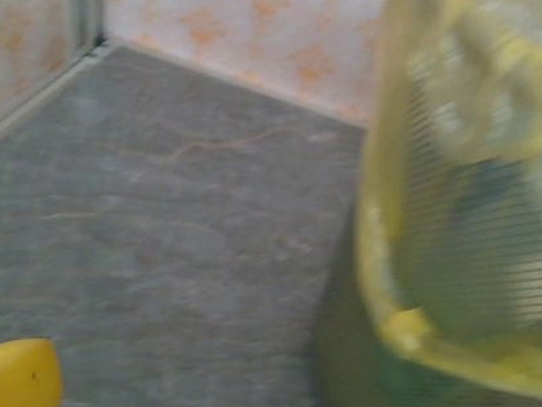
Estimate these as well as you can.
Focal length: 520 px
Which is the far one, the spot at (x=214, y=212) or the spot at (x=177, y=74)? Answer in JSON.
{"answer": "spot at (x=177, y=74)"}

The spot at (x=61, y=171) — depth in cm? Roughly is fine. Answer in JSON.
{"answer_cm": 47}

Say whether the spot at (x=134, y=117) is located less than 20 centimetres from the camera that shot this. Answer in JSON.
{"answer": false}

Next, the distance between the spot at (x=61, y=171) and the spot at (x=432, y=301). (Unit: cm) Roughly is fine. Answer in JSON.
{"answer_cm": 37}

In this photo, does the spot at (x=127, y=334) lie less than 60 centimetres from the point the shot was taken from? Answer in JSON.
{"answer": true}

How far does the spot at (x=432, y=301) lie from the point of view of this shot in cm? Roughly is fine. Answer in JSON.
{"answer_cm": 21}

